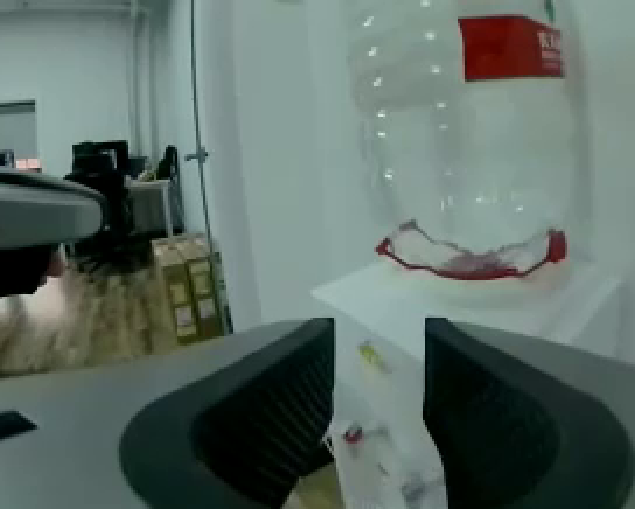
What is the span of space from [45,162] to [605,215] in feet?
15.730

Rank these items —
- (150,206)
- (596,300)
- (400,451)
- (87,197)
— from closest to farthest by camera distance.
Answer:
(87,197), (596,300), (400,451), (150,206)

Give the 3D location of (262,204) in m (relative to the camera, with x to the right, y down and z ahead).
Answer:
(-0.140, -0.123, 0.898)

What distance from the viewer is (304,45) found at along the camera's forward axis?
2.702 feet

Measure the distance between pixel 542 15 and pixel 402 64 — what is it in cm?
14.4

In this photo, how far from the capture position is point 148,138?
12.986 feet

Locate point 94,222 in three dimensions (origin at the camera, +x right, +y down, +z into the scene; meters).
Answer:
(-0.138, -0.013, 0.208)

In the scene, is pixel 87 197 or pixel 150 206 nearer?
pixel 87 197

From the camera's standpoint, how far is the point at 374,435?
491 millimetres

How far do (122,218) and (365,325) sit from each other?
3611 millimetres

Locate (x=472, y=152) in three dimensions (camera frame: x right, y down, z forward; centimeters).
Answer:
(13.5, -8.5, 28.0)

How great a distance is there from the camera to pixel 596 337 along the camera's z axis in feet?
1.100

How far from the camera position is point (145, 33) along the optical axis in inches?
139.04

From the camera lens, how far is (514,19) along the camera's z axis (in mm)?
222

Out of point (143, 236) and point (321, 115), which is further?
point (143, 236)

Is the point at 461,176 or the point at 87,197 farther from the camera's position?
the point at 461,176

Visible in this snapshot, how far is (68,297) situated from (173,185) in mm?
1637

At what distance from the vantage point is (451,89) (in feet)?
0.840

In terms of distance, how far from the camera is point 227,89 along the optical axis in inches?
30.88

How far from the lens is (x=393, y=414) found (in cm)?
35.8

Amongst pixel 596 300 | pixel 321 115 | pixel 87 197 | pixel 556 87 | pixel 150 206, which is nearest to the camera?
pixel 87 197

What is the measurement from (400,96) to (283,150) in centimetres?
62.3

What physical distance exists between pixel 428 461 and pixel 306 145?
0.751 meters
